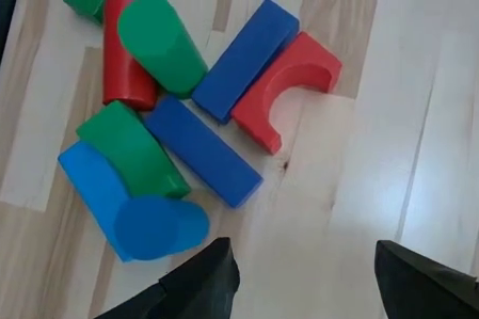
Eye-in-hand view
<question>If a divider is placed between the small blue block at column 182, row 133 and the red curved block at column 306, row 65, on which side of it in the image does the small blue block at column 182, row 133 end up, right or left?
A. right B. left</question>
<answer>B</answer>
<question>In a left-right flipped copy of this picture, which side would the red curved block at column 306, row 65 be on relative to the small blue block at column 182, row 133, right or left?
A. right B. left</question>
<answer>B</answer>
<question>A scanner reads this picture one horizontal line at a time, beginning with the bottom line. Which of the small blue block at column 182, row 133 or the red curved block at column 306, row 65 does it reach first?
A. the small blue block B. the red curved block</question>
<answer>A</answer>
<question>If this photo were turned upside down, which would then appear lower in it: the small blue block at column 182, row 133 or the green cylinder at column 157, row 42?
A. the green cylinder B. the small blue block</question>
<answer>A</answer>
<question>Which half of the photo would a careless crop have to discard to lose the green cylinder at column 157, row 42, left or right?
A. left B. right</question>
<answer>A</answer>
